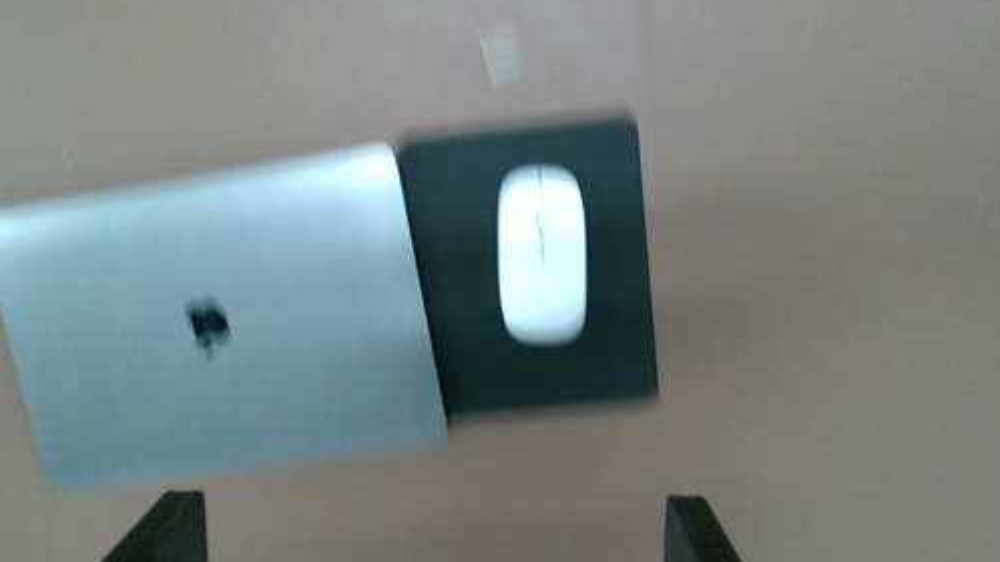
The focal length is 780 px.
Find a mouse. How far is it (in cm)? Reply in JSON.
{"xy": [541, 195], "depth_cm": 52.9}
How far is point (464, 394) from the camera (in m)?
0.56
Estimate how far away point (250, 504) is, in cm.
59.0
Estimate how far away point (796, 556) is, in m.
0.58
